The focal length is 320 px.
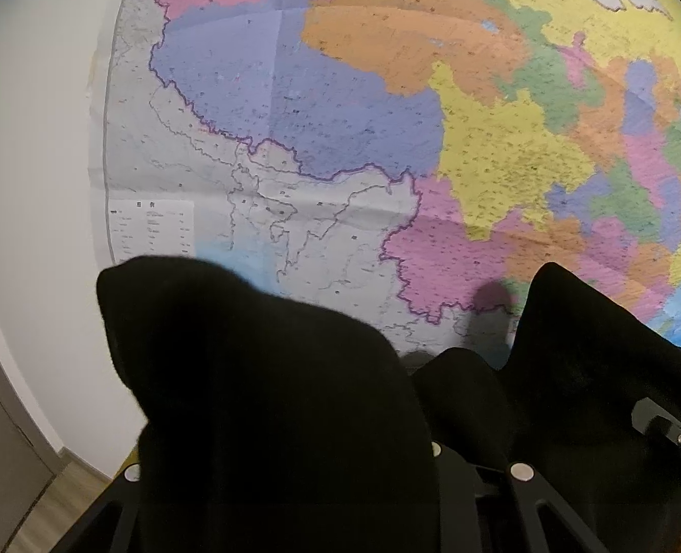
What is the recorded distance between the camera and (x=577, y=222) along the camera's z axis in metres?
0.201

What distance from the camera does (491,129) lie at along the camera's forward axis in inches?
7.62

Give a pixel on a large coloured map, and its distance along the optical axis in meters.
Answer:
[377,139], 0.216 meters

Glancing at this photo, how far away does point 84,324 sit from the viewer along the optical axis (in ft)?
1.192

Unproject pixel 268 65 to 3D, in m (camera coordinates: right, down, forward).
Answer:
(-0.054, -0.169, 0.204)

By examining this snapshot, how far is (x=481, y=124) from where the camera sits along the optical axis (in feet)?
0.637

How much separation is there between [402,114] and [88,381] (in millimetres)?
653

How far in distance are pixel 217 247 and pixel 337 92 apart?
170 mm

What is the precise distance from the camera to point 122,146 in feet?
0.807

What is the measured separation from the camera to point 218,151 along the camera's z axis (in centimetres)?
23.8

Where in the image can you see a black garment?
[285, 420]

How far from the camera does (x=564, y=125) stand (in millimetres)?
176

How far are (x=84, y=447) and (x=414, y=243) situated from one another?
106.7 cm

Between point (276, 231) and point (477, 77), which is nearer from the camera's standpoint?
point (477, 77)

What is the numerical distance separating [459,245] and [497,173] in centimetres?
6.6

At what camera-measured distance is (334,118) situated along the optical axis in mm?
214

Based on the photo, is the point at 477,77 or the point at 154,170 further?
the point at 154,170

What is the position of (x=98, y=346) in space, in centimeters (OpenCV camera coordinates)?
(-38.1, 10.0, 37.8)

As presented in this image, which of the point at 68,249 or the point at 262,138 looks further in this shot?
the point at 68,249
